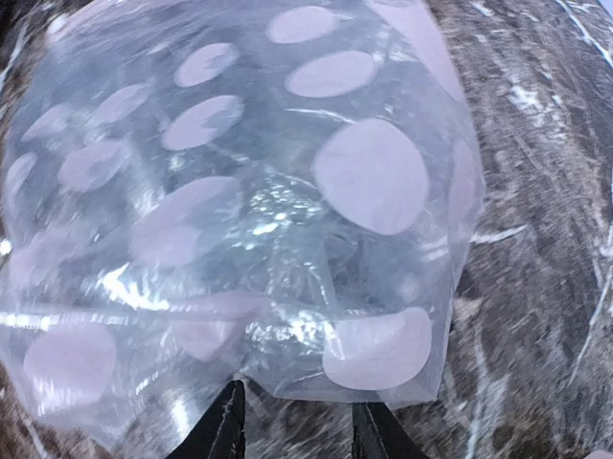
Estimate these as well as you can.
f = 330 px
How far away does the spot at pixel (94, 205) sit from the point where this was shot? In cm, please. -> 17.4
What's the z-distance of the spot at pixel (555, 288) from the camera? In cm, please. -> 15.3
which one closer to camera, the spot at pixel (89, 357) or the spot at pixel (115, 99)? -> spot at pixel (89, 357)
what is distance of the spot at pixel (480, 51) to the camera
In cm, please. -> 18.7
Let me check the distance from the spot at pixel (94, 205) to the spot at pixel (555, 288). In cm, please. -> 28.3
How much distance separates the camera from the spot at pixel (356, 171)? In cm, please. -> 17.2
In this picture, how far from the camera is the spot at pixel (110, 259)? In cm, please. -> 16.4
